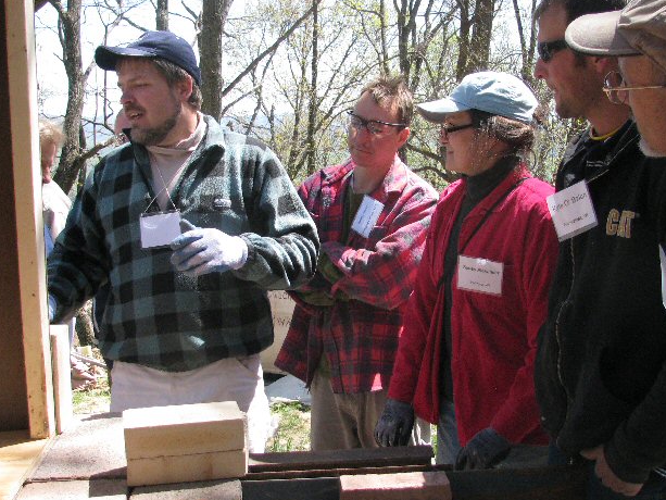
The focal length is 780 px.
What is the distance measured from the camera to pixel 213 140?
8.34ft

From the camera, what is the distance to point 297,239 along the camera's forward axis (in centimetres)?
243

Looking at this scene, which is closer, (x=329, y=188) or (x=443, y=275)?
(x=443, y=275)

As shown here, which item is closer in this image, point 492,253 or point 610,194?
point 610,194

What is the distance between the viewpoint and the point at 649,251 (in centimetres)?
166

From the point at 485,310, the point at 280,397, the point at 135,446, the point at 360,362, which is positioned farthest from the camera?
the point at 280,397

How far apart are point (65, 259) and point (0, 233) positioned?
636 mm

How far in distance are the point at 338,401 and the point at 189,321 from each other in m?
0.88

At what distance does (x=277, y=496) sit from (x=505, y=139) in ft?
4.57

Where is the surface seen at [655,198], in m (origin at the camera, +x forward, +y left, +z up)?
(1.66, -0.69, 0.11)

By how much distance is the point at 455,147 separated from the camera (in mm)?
2478

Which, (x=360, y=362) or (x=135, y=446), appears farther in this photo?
(x=360, y=362)

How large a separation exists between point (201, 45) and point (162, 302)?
5286mm

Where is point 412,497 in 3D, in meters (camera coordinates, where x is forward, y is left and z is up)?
(1.47, -0.15, -0.47)

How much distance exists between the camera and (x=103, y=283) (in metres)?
2.57

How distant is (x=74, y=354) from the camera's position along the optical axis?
6.51 meters

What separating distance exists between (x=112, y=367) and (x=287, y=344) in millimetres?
829

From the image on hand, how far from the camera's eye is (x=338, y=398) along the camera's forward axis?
304cm

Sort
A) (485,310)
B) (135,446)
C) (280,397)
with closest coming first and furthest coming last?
(135,446) < (485,310) < (280,397)

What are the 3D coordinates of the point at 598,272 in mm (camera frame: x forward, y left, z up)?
(1747, -599, -50)

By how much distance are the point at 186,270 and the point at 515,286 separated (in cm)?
93

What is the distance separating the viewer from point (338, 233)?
10.3 feet

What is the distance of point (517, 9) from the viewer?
9.01 meters
